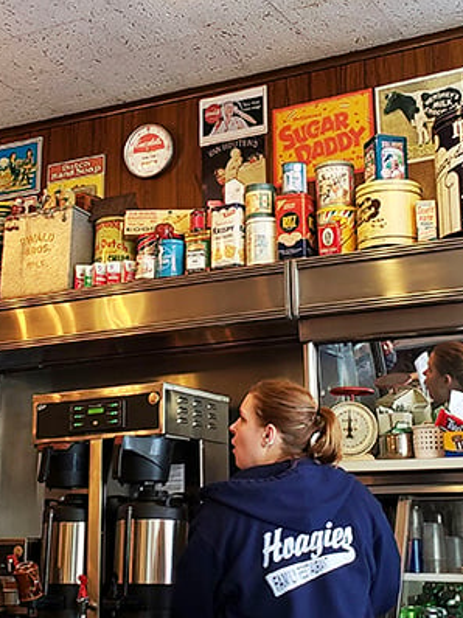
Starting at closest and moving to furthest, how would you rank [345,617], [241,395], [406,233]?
[345,617] → [406,233] → [241,395]

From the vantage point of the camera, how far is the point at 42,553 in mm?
3933

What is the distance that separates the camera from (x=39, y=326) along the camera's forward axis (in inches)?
168

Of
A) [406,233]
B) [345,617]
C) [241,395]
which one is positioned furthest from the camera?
[241,395]

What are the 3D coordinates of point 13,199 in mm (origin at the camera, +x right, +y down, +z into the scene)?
(-991, -499, 5010)

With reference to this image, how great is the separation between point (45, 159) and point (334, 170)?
166cm

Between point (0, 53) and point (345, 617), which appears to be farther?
point (0, 53)

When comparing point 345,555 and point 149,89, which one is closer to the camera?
point 345,555

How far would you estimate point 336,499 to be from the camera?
279cm

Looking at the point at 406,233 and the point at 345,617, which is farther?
the point at 406,233

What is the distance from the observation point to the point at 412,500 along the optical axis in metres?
3.57

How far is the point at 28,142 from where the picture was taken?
5.05m

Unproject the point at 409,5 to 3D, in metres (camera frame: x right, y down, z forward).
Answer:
(0.64, -1.10, 3.94)

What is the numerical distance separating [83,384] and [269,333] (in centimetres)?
99

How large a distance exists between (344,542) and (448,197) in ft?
4.25

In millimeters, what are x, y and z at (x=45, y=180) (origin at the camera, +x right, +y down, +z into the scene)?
(-837, -579, 4968)

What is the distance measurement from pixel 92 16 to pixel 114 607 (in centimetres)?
207

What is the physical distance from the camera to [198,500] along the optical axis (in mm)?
3884

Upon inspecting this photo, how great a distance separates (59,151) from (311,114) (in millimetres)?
1244

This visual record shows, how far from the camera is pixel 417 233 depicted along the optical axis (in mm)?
3629

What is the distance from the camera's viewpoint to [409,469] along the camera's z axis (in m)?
3.52

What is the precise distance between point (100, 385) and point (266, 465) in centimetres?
184

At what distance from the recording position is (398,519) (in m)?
3.53
